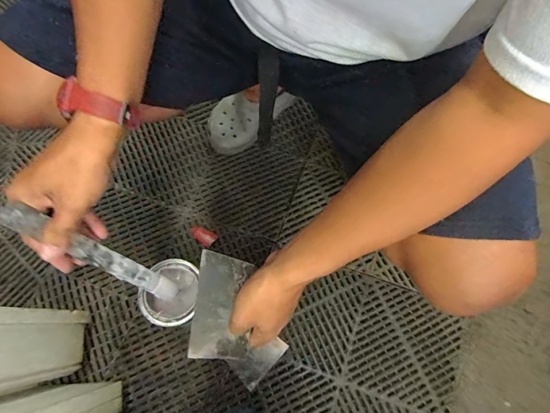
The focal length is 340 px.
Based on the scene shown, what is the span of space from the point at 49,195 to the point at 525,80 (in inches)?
15.89

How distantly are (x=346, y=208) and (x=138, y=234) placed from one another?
20.71 inches

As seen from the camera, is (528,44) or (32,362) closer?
(528,44)

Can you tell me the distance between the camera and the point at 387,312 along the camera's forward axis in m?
0.64

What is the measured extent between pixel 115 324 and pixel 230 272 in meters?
0.33

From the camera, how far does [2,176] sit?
0.78m

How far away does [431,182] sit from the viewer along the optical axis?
267 mm

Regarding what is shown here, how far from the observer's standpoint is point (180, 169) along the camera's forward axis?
755 millimetres

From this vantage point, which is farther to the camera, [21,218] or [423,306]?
[423,306]

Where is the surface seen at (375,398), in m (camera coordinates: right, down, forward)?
(0.181, 0.346, 0.599)

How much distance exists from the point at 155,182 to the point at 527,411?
856 millimetres

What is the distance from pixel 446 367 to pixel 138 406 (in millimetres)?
556

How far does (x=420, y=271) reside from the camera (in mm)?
326

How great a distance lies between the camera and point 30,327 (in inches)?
18.96

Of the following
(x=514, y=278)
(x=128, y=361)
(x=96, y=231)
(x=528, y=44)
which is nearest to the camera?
(x=528, y=44)

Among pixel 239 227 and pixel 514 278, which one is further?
pixel 239 227

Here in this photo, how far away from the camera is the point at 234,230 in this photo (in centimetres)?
70.9

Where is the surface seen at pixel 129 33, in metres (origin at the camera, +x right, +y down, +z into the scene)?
(-0.140, -0.168, 0.335)

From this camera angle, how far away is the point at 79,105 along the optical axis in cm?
34.2

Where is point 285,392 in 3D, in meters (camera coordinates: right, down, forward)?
(0.021, 0.336, 0.608)

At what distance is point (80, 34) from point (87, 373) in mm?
565

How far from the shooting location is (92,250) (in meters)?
0.40

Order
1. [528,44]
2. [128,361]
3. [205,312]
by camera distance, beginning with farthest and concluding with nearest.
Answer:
[128,361] → [205,312] → [528,44]
